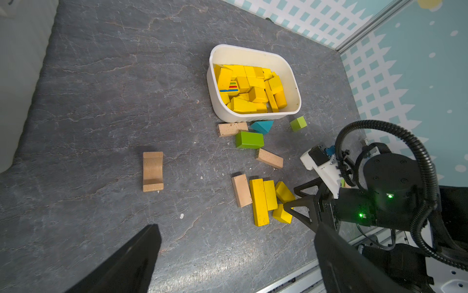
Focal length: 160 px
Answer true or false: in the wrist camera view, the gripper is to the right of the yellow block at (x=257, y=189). false
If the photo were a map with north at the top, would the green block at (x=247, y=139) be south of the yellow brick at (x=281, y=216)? no
